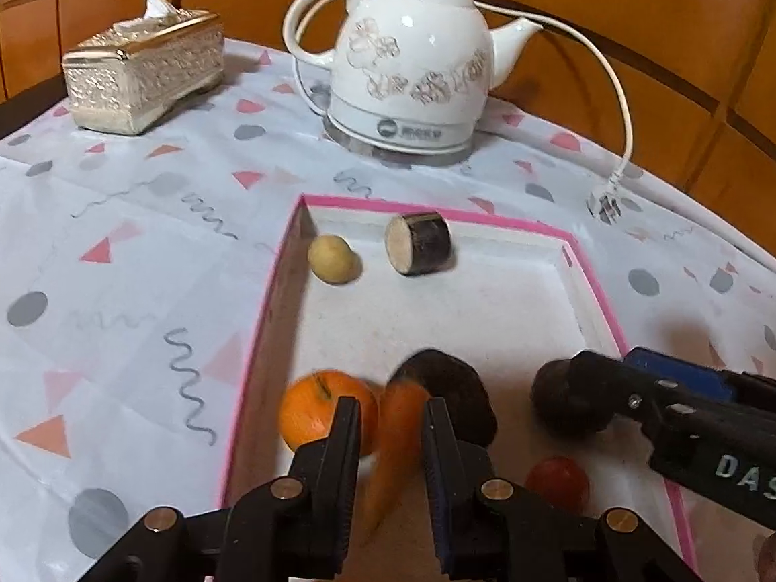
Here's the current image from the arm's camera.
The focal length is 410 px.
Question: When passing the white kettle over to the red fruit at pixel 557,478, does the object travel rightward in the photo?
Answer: Yes

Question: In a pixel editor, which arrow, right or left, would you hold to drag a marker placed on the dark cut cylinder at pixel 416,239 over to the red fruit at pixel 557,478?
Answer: Right

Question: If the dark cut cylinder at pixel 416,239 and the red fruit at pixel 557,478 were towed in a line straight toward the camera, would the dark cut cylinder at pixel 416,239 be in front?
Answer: No

